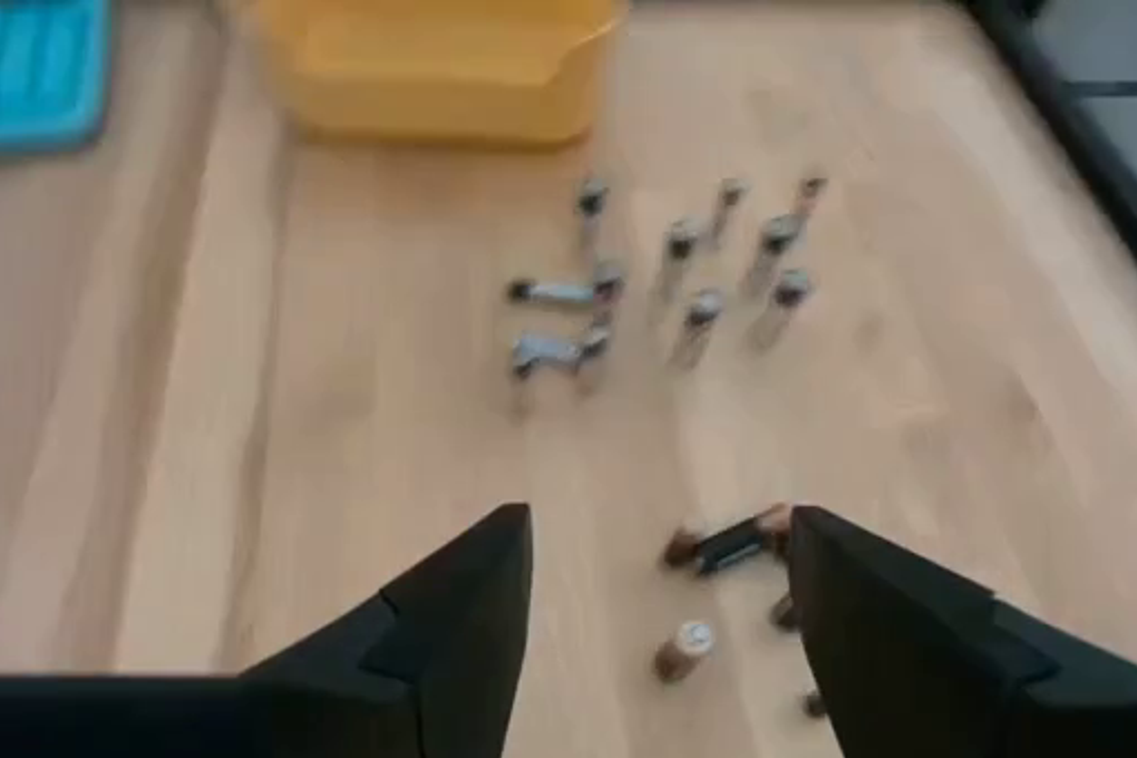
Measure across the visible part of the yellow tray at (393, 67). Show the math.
True size ≈ 17.2 cm
Edges: (270, 72), (600, 72)
Size in pixels = 600 - 270 = 330 px
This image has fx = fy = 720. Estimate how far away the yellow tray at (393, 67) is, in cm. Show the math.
Depth = focal length * true size / size in pixels = 720 * 17.2 / 330 = 37.5 cm
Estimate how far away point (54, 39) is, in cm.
39.9
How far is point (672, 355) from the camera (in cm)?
35.4
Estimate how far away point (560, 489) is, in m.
0.312
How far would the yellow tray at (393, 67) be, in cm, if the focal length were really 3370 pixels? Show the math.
Depth = focal length * true size / size in pixels = 3370 * 17.2 / 330 = 175.6 cm
